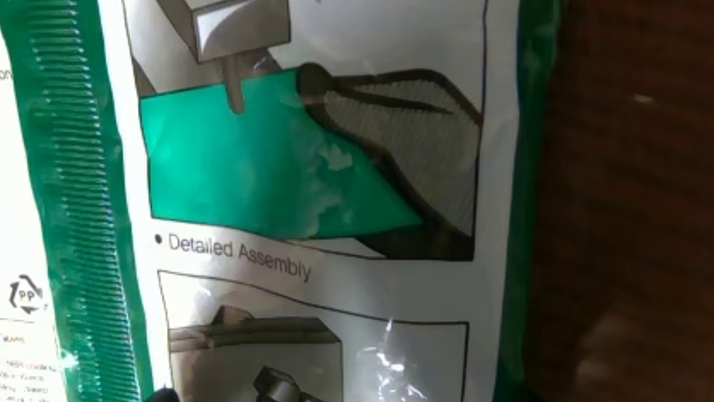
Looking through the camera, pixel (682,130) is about 2.9 inches away.
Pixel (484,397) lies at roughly 3.1 inches from the camera.
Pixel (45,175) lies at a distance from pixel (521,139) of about 2.9 inches.
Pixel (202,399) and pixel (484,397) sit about 1.9 inches from each other.
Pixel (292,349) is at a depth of 3.3 inches.
